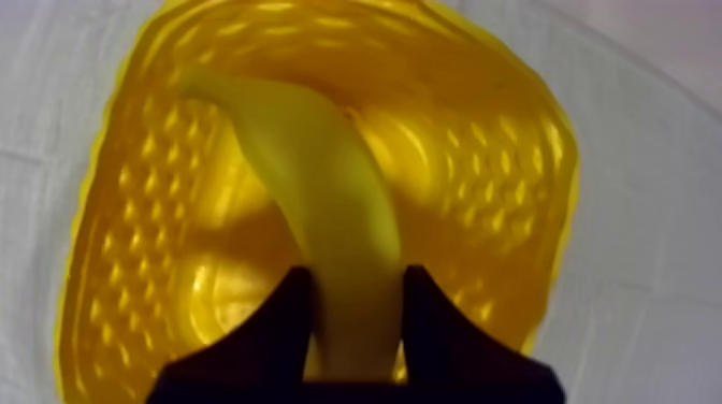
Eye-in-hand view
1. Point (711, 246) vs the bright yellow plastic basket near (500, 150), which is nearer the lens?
The bright yellow plastic basket near (500, 150), it seems.
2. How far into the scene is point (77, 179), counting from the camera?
20.9 centimetres or so.
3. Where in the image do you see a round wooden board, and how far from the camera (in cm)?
I can't tell, because I don't see any round wooden board.
